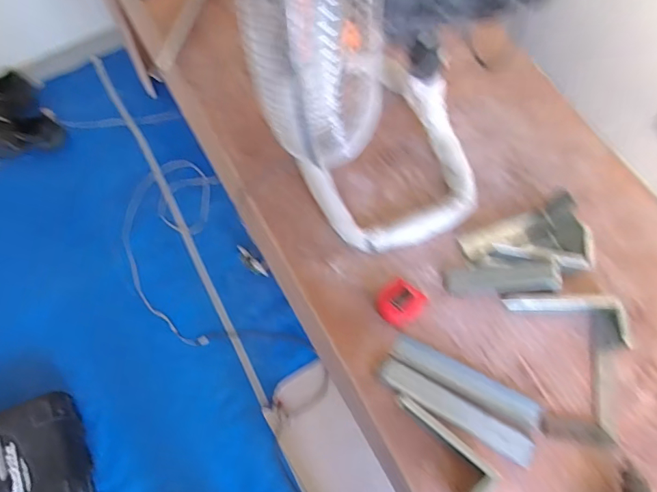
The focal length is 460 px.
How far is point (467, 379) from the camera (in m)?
0.690
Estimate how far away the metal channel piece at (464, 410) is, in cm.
67.2
